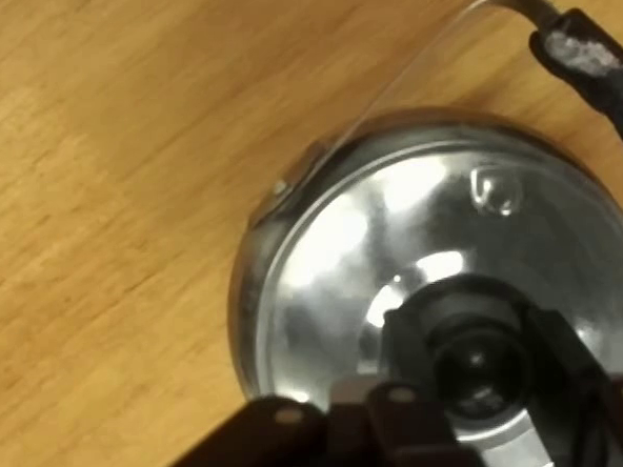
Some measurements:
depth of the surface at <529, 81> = 9.7 inches
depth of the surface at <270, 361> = 7.1 inches
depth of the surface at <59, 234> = 10.1 inches
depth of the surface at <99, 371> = 10.5 inches
